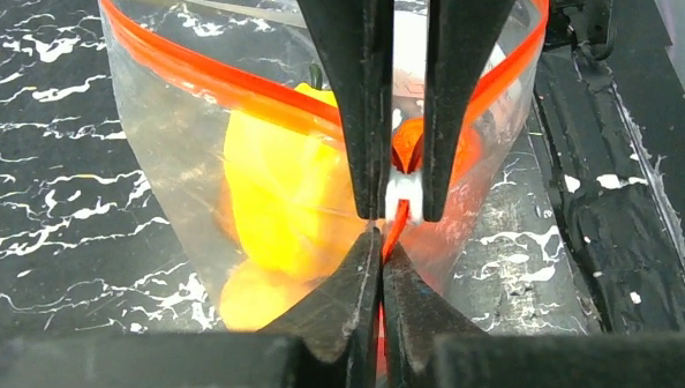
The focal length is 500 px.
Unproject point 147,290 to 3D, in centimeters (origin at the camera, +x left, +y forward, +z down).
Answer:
(14.4, 38.5, 7.2)

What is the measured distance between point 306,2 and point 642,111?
0.381m

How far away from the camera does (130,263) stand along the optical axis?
1.297ft

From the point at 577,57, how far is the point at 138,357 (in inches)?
17.78

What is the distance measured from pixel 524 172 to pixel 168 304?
0.284 metres

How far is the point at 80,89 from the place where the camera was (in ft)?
1.545

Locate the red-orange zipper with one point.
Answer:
(208, 81)

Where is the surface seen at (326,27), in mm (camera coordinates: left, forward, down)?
(3, 95, -32)

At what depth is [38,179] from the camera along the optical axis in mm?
438

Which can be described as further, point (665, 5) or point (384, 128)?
point (665, 5)

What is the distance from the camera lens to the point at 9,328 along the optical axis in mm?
389

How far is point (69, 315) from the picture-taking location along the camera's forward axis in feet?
1.268

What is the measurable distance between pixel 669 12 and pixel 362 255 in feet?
1.449

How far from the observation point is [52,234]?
16.35 inches

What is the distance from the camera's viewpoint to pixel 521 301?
339 mm

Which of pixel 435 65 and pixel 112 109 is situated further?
pixel 112 109

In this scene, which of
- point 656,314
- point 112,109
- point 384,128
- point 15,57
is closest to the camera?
point 384,128

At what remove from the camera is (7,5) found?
52.7 cm
